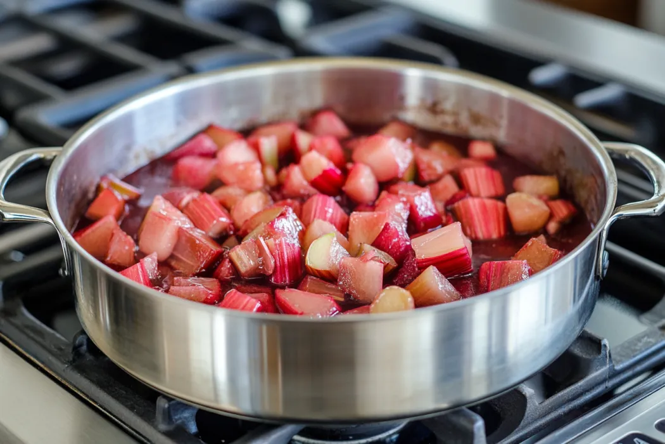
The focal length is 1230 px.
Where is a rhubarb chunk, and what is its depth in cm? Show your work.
Position in the image: (305, 304)
Edges: (275, 298), (341, 309)
Size in pixels = √((341 − 275)² + (309 − 298)²) = 67 px
Actual size ≈ 3.3 cm
Distance from the camera = focal length × actual size ÷ size in pixels = 1230 × 3.3 ÷ 67 = 60.6 cm
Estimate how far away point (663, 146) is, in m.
0.83
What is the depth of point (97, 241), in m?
0.69
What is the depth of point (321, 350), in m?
0.53
